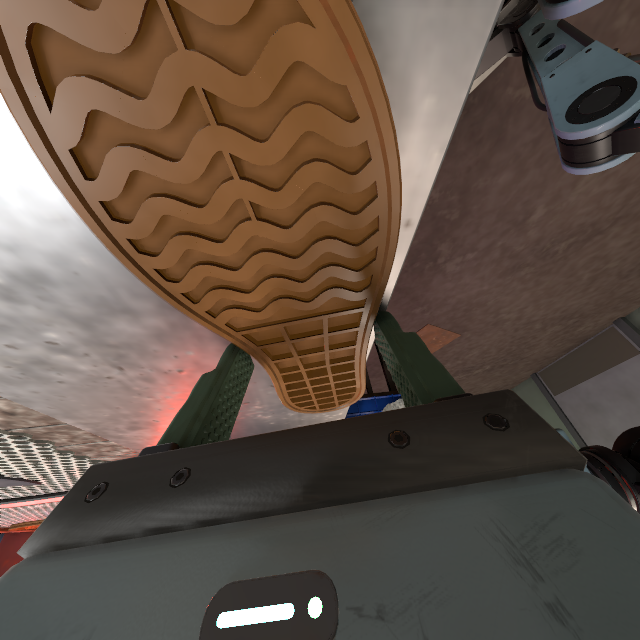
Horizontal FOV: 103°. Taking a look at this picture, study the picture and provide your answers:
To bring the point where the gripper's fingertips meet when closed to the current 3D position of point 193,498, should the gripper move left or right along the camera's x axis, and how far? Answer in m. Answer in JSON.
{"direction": "left", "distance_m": 0.021}

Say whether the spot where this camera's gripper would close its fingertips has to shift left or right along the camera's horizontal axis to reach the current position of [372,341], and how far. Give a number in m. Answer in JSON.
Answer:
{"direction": "right", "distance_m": 0.041}

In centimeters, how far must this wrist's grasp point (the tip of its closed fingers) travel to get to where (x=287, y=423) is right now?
17.5

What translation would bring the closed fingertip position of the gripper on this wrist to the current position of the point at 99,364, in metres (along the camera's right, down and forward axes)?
(-0.127, 0.014, 0.000)

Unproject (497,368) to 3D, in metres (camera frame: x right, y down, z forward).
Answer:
(1.592, 0.435, 2.267)

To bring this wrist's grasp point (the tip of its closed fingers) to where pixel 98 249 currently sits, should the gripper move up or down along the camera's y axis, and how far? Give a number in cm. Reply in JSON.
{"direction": "up", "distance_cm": 3.9}

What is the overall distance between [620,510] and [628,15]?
3.858ft

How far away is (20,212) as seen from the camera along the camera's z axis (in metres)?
0.081

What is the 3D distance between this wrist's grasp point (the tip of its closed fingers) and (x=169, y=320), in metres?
0.076

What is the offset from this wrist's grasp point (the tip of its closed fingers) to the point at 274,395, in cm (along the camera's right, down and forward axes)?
(-3.4, 5.4, 6.9)

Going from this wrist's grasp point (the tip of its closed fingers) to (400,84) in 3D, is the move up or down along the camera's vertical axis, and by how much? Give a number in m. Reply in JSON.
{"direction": "up", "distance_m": 0.076}

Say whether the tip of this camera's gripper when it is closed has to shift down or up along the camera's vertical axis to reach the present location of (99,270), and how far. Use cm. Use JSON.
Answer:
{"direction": "up", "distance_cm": 3.3}

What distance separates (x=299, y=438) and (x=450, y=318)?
1.679 metres

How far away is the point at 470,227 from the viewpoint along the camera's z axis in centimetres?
103.1

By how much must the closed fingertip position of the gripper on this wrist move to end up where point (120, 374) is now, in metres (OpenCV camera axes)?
(-0.124, 0.023, 0.012)

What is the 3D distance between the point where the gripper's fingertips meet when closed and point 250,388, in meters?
0.085

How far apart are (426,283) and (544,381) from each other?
2.086 meters

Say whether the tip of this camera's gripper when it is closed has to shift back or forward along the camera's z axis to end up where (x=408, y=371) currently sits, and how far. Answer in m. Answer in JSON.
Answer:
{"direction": "back", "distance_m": 0.058}

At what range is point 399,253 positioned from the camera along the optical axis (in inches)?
4.49

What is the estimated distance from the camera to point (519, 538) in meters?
0.036
